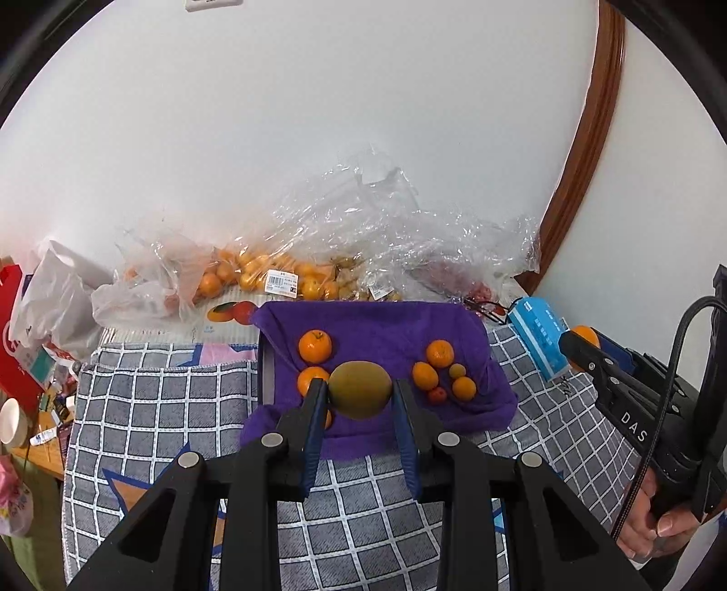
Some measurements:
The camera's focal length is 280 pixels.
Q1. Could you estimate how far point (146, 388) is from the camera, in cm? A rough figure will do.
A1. I'd estimate 28cm.

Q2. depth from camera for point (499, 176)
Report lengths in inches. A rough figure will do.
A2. Around 19in.

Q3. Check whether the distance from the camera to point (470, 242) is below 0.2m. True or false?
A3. False.

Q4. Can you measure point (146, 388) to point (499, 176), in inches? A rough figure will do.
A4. 28in or so.

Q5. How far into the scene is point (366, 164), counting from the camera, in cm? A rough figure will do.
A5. The camera is 43cm from point (366, 164).

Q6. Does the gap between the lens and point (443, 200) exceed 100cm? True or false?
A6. False.

